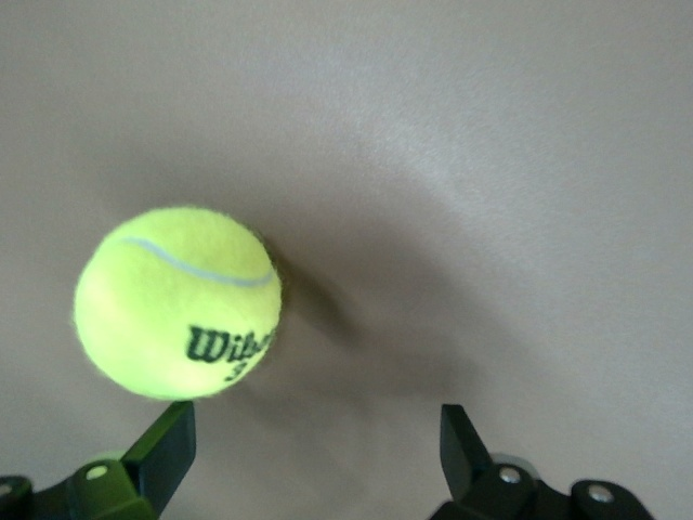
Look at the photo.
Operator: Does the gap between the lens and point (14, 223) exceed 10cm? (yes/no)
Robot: yes
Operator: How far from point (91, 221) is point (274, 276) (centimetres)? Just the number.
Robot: 9.2
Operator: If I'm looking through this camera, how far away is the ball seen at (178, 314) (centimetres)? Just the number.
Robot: 12.0
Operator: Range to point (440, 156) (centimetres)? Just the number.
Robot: 16.7
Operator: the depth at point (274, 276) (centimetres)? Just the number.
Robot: 15.2
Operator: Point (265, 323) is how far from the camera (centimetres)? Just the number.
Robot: 14.0
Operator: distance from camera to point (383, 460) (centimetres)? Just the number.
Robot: 19.0
